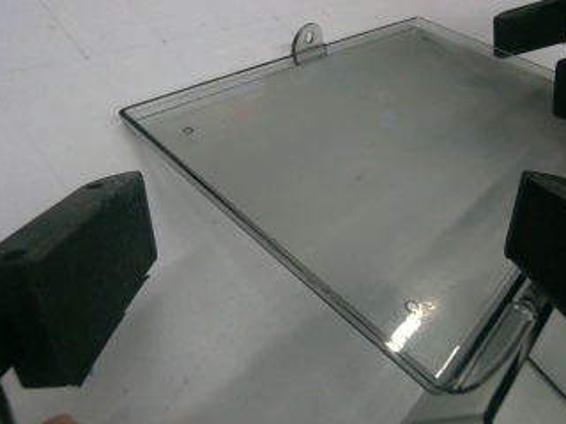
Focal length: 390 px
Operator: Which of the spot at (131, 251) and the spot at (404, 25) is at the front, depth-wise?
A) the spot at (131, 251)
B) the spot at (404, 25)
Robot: A
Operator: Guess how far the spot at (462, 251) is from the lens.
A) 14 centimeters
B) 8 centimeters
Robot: A
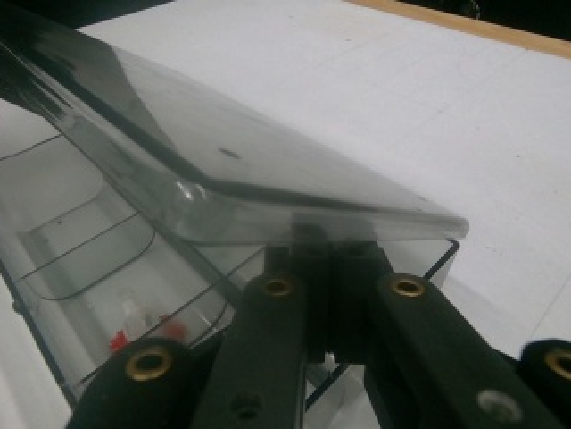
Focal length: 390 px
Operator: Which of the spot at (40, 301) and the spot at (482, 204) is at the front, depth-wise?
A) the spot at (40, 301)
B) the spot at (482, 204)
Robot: A
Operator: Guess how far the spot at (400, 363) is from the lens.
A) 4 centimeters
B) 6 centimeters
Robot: B
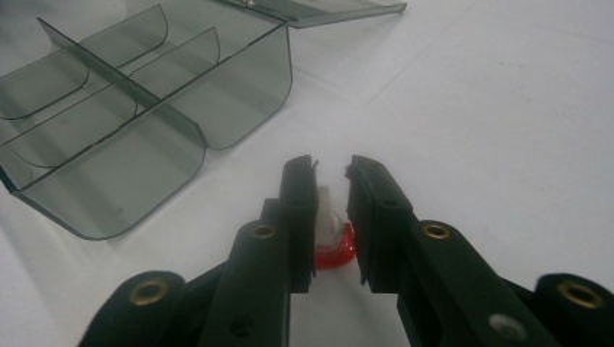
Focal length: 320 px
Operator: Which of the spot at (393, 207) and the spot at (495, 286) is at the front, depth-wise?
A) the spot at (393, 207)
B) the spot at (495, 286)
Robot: B
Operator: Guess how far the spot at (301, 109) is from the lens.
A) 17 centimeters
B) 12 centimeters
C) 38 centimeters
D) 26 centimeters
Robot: A
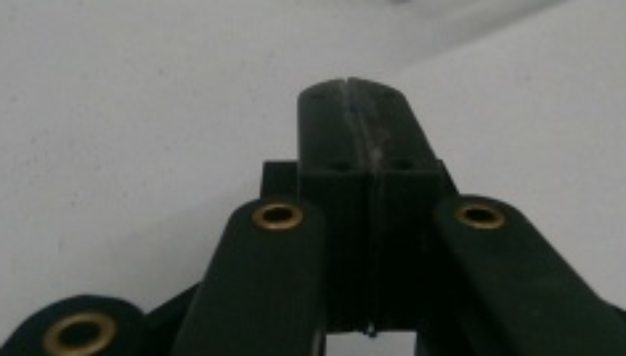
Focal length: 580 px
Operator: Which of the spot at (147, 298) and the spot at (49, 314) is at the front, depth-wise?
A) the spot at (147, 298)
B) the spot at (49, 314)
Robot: B
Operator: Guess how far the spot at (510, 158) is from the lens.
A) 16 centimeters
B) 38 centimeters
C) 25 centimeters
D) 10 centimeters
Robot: A
